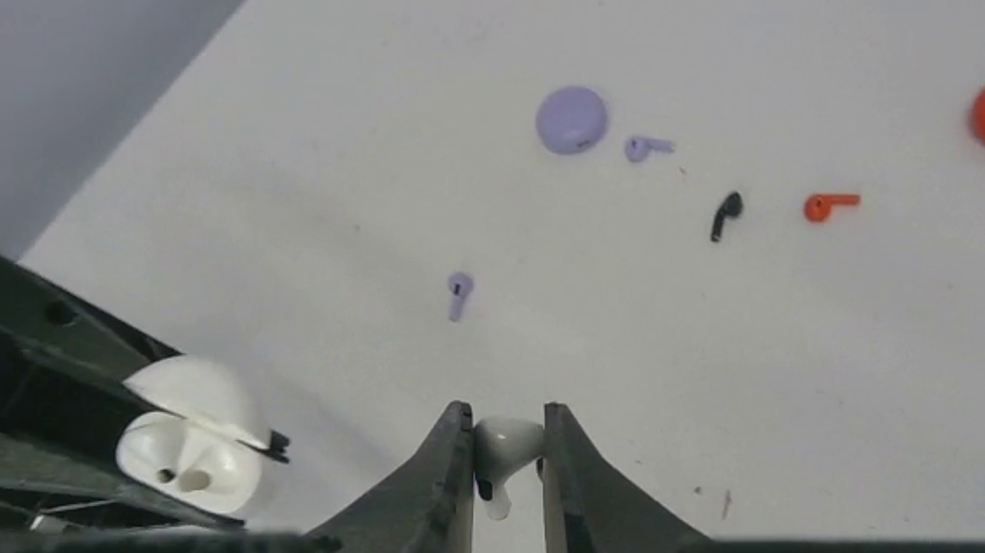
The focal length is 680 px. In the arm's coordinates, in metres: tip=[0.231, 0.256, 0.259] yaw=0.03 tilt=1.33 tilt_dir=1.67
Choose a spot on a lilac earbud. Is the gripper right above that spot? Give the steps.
Lilac earbud: at (637, 146)
Going straight down, the gripper lands at: (511, 418)
Error right in the picture ≈ 0.020 m
Error up in the picture ≈ 0.260 m
Picture right, in the arm's axes = (cos(yaw), sin(yaw)) = (cos(0.03), sin(0.03)) = (1.000, 0.030)
Picture up, in the arm's axes = (-sin(yaw), cos(yaw)) = (-0.030, 1.000)
Move = error right × picture right + error up × picture up = 0.020 × (1.000, 0.030) + 0.260 × (-0.030, 1.000) = (0.012, 0.261) m
Target = tip + move = (0.231, 0.256) + (0.012, 0.261) = (0.243, 0.517) m
Length of the move = √(0.012² + 0.261²) = 0.261 m
Lined up (within 0.02 m)? 0.261 ≥ 0.02, so no
